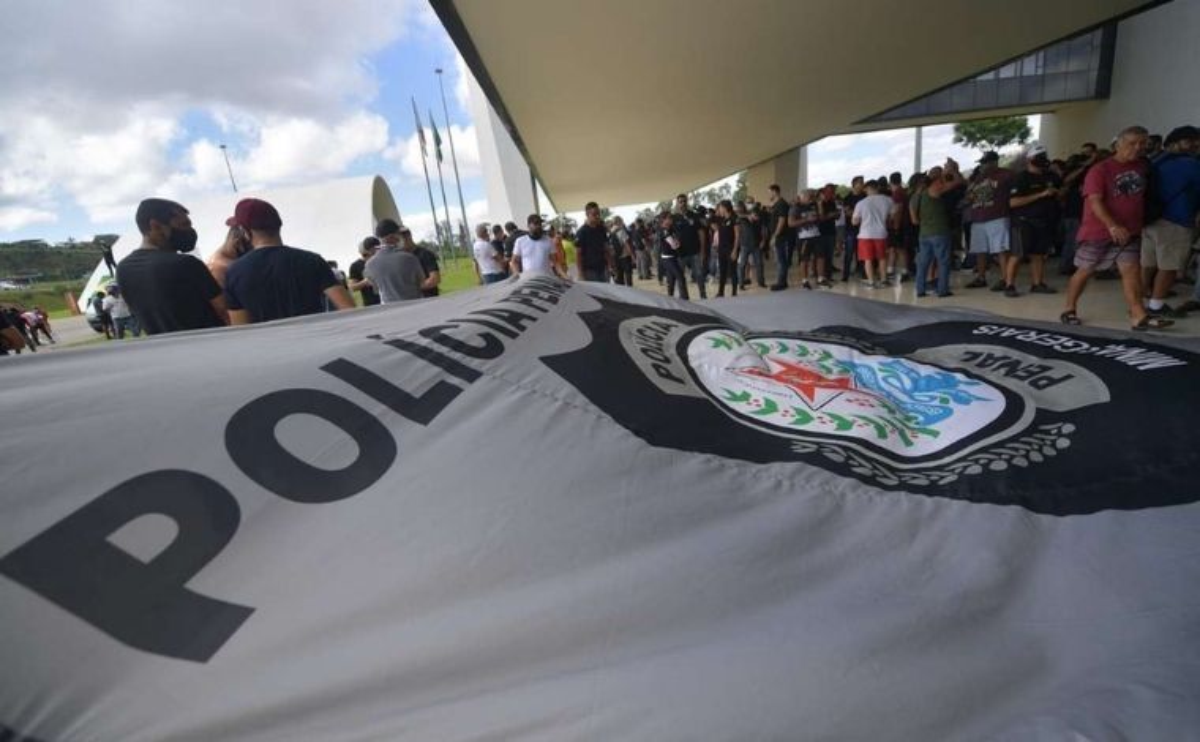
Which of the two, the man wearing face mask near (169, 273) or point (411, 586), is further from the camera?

the man wearing face mask near (169, 273)

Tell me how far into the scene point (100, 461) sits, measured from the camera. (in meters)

1.79 meters

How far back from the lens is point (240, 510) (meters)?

1.79 meters

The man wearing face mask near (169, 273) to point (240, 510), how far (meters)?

2.82 meters

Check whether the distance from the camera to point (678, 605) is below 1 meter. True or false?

false

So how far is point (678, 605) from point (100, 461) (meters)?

1.64 meters

